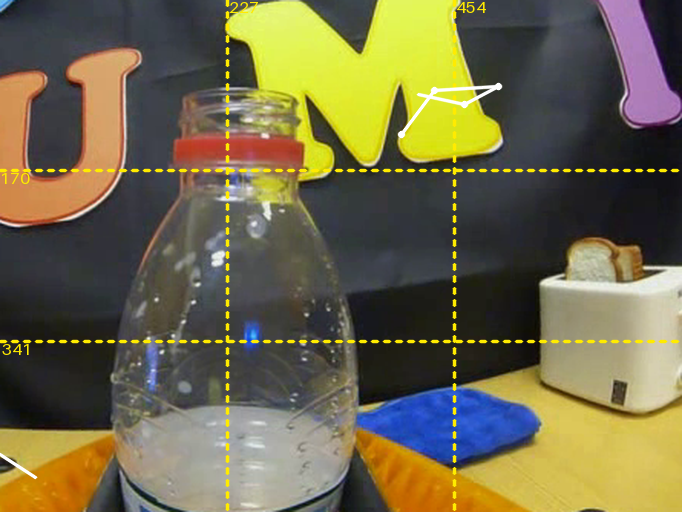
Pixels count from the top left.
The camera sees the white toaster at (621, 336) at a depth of 43.6cm.
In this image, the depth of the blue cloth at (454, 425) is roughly 44.5cm.
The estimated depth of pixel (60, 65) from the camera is 57.6cm.
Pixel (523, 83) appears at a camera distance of 60.3cm.
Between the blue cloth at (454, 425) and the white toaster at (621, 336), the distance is 19.8cm.
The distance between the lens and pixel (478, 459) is 41.7cm.
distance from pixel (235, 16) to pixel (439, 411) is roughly 62.0cm
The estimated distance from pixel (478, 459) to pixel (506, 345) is 24.6cm.
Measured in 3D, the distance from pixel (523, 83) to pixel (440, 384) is 46.9cm.
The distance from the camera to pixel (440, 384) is 62.4cm.
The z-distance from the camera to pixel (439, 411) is 47.6cm.
